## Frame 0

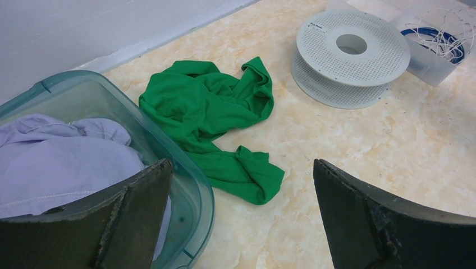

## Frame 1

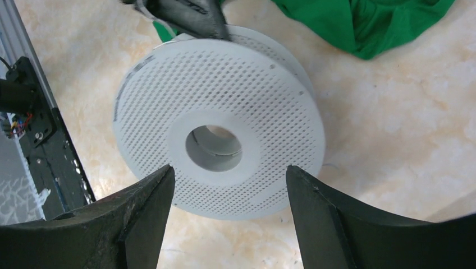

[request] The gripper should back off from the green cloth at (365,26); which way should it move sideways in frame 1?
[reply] Left
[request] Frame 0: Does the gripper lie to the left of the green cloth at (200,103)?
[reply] No
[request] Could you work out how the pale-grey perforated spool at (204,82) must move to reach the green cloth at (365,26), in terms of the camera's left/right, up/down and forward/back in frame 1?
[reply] Right by 0.176m / up by 0.087m / forward by 0.094m
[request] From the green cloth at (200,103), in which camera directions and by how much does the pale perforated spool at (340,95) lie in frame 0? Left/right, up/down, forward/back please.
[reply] Right by 0.248m / up by 0.022m / forward by 0.057m
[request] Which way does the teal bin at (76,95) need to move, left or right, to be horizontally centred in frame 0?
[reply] Right
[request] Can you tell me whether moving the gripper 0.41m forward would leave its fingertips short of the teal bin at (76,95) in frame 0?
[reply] No
